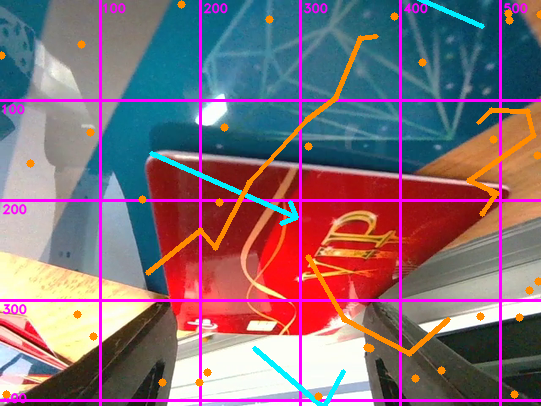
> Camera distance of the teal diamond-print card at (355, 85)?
The camera sees the teal diamond-print card at (355, 85) at a depth of 3.8 centimeters.
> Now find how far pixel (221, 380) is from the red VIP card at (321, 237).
The direct distance between the red VIP card at (321, 237) and pixel (221, 380) works out to 15.2 centimeters.
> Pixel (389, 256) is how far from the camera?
The z-distance from the camera to pixel (389, 256) is 7.0 centimeters.
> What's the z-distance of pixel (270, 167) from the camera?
Along the camera's viewing axis, pixel (270, 167) is 4.8 centimeters out.
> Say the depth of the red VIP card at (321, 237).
From where the picture was taken, the red VIP card at (321, 237) is about 6.3 centimeters away.
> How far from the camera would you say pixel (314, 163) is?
Relative to the camera, pixel (314, 163) sits at a depth of 4.8 centimeters.
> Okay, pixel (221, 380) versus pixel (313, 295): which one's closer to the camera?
Comparing pixel (221, 380) with pixel (313, 295), the nearer to the camera is pixel (313, 295).
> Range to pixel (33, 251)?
In camera coordinates, pixel (33, 251) has a depth of 7.2 centimeters.
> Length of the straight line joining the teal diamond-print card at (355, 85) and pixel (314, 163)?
Going straight from the teal diamond-print card at (355, 85) to pixel (314, 163) covers 1.3 centimeters.
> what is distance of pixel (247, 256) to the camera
The camera sees pixel (247, 256) at a depth of 6.8 centimeters.
